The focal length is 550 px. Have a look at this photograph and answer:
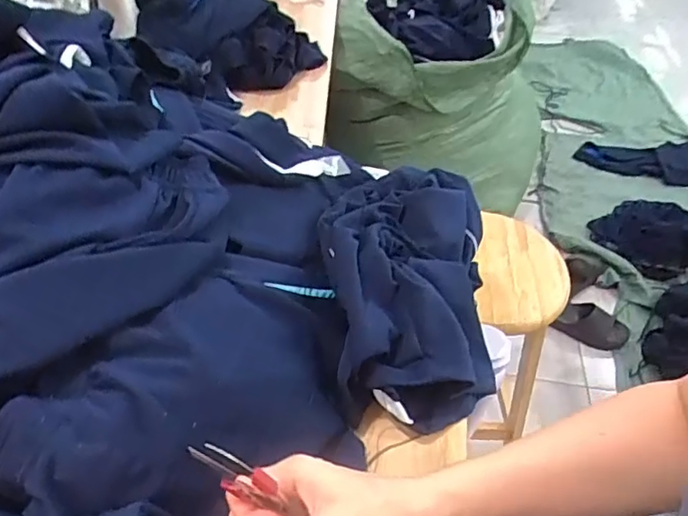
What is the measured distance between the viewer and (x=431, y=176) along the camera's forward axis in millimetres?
662

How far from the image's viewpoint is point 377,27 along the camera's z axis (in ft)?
4.37

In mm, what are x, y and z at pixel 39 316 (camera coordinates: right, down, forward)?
(-222, 43, 394)

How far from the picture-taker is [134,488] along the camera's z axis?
0.38 meters

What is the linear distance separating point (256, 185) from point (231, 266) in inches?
4.88

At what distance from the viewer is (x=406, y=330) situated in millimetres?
533

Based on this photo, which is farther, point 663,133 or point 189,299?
point 663,133

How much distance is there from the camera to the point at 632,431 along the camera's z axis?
0.35 m

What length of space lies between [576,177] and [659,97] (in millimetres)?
596

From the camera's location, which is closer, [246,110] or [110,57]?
[110,57]

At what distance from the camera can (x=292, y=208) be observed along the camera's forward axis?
61.2 centimetres

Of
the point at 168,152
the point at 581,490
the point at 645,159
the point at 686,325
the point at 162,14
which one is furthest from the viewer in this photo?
the point at 645,159

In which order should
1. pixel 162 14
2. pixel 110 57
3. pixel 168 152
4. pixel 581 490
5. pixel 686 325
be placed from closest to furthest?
pixel 581 490 < pixel 168 152 < pixel 110 57 < pixel 162 14 < pixel 686 325

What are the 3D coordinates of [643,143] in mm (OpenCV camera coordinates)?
(1107, -422, 2097)

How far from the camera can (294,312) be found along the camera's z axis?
51.7 centimetres

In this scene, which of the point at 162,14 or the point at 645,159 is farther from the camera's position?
the point at 645,159

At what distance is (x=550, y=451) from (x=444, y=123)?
129.7 cm

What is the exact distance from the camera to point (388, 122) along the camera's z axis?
152.3 cm

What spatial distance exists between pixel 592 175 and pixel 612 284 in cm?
56.4

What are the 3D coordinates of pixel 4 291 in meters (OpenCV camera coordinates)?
(-0.245, 0.024, 0.389)

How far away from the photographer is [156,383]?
0.40m

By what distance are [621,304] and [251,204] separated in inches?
54.30

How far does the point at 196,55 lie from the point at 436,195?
59.1 cm
